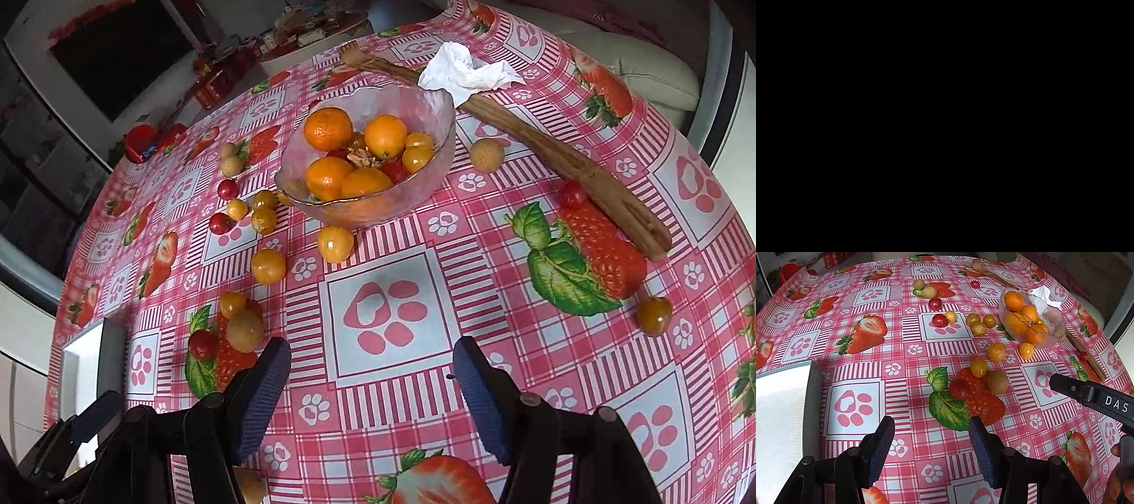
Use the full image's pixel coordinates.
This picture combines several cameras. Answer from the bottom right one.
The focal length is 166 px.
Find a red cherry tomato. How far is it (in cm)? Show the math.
Location: (958, 387)
Edges: (948, 388), (970, 389)
Apparent size = sqrt((970 - 948)^2 + (389 - 388)^2) = 22 px
Actual size: about 2.2 cm
Depth = focal length * actual size / apparent size = 166 * 2.2 / 22 = 16.6 cm
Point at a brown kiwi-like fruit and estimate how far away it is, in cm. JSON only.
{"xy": [997, 382], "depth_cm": 16.8}
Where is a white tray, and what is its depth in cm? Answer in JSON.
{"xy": [808, 401], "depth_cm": 13.4}
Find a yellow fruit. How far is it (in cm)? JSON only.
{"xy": [979, 367], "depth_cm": 18.4}
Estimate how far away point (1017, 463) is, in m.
0.063
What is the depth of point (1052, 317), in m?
0.232
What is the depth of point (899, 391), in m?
0.181
